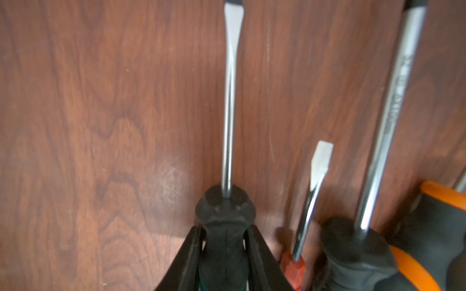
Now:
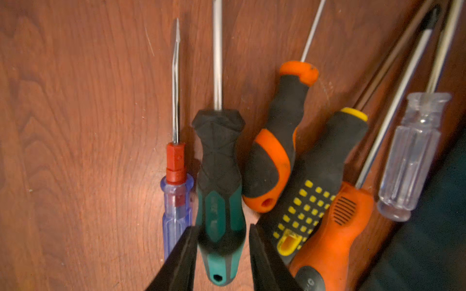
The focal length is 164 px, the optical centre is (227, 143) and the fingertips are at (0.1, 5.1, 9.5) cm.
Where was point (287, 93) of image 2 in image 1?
[443, 224]
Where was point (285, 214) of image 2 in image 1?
out of view
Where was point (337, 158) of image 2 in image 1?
out of view
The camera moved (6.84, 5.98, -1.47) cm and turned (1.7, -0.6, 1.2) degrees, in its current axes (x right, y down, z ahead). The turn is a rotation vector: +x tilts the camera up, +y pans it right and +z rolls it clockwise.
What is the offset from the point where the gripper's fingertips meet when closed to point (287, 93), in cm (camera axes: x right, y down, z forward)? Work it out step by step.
In image 1: (443, 224)
Lens distortion: small
Without the rotation = (443, 224) rotated by (-1.7, 0.6, -1.2) degrees = (453, 227)
Shift in x = 453 - 287 = 166 px
Pixels from centre = 453 - 227 = 226 px
Depth = (focal length × move right - pixels from centre × move ahead) / shift = (164 × 6.84 - 226 × (-1.47)) / 166 = (1121.76 - (-332.22)) / 166 = 1453.98 / 166 = 8.8 cm
Right of the camera ≈ 3.3 cm
Down from the camera ≈ -2.5 cm
Offset = (right, down, depth) - fingertips = (3.3, -2.5, 8.8) - (0.1, 5.1, 9.5) = (3.2, -7.6, -0.7) cm
If I closed now, would that point be between the fingertips? no
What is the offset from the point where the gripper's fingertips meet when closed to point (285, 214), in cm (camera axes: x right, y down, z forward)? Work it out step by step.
In image 1: out of view, so can't triangulate
Estimated depth ≈ 9.6 cm
Right of the camera ≈ 3.4 cm
Down from the camera ≈ 3.9 cm
Offset = (right, down, depth) - fingertips = (3.4, 3.9, 9.6) - (0.1, 5.1, 9.5) = (3.3, -1.2, 0.1) cm
If I closed now, would that point be between the fingertips? maybe
